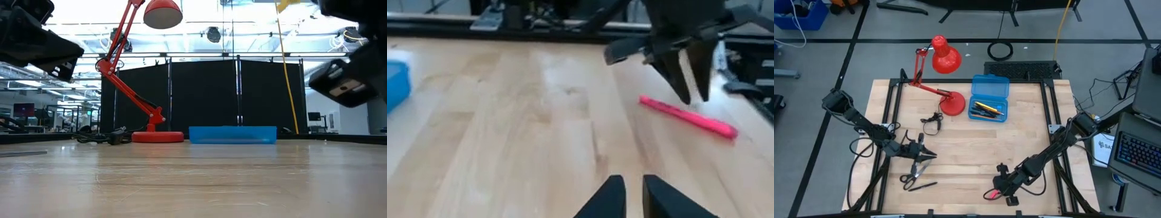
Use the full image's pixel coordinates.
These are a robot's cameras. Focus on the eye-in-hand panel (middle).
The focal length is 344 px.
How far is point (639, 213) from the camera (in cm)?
29.1
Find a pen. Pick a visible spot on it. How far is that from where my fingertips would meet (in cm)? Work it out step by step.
Where the fingertips would meet: pixel (629, 185), depth ≈ 11.0 cm
Pen: pixel (690, 114), depth ≈ 43.4 cm
Forward = object depth - fingertip depth = 43.4 - 11.0 = 32.4 cm
Right of the fingertips ≈ 10.6 cm
Down from the fingertips ≈ -3.3 cm
Total distance = sqrt(forward^2 + right^2 + down^2) = sqrt(32.4^2 + 10.6^2 + (-3.3)^2) = 34.2 cm
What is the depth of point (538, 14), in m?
0.692
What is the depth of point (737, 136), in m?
0.410
